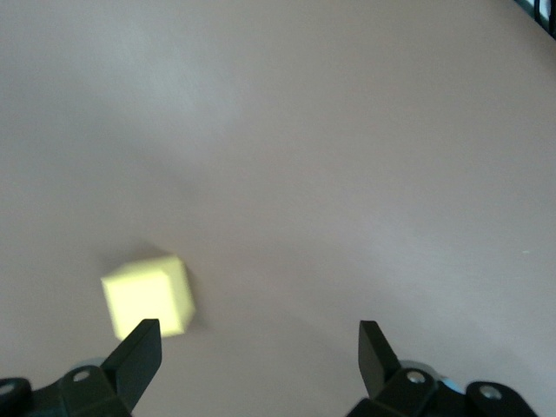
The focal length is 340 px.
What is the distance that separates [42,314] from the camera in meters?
0.385

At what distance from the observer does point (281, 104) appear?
374mm

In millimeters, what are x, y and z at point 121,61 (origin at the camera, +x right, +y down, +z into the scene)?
(-172, -163, 360)

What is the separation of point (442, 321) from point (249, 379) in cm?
24.6

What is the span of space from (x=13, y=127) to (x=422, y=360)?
545 millimetres

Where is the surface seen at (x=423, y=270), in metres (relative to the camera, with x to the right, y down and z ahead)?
(0.172, 0.070, 0.404)

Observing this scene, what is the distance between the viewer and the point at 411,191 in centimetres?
39.2

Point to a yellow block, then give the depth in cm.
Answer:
(147,297), 32.7 cm

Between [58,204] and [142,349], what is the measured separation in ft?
1.038

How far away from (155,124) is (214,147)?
68mm

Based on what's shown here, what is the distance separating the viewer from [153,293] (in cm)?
32.8

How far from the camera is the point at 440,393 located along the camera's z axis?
0.101 m

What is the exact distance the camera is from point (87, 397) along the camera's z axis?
0.092m

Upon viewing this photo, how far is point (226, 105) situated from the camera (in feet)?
1.218

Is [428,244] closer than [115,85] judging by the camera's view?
No

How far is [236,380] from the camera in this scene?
1.329ft

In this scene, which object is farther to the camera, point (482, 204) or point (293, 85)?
point (482, 204)
